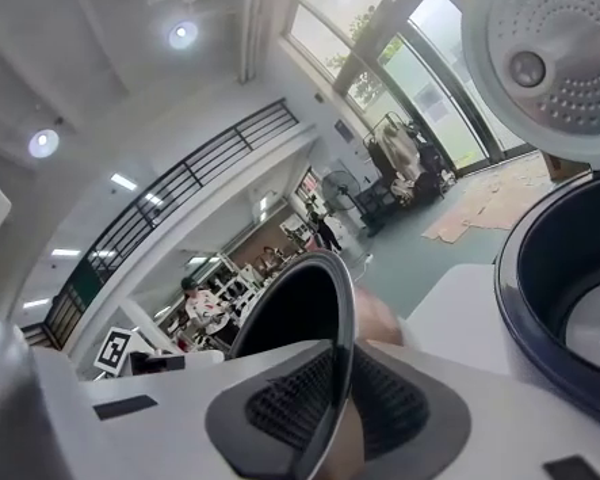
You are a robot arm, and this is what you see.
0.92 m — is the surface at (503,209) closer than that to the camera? no
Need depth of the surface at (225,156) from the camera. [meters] 4.54
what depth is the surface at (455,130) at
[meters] 2.31
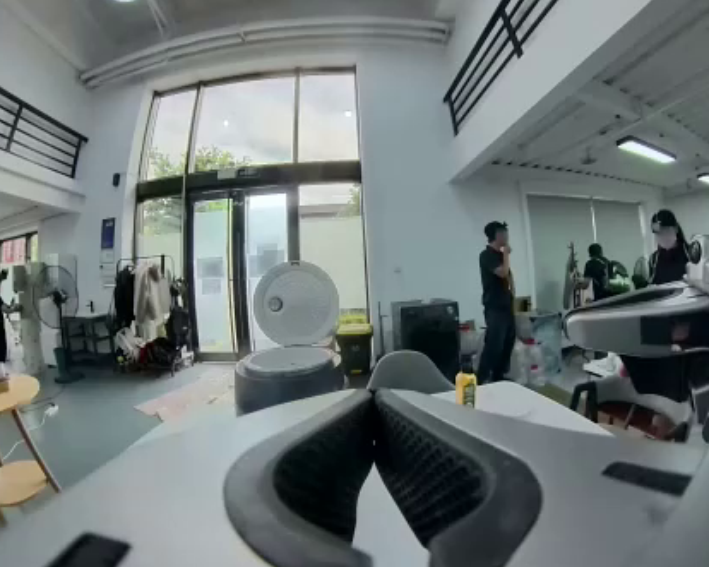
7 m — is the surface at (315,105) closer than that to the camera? yes
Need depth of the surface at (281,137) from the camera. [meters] 3.64
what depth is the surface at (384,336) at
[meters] 3.16
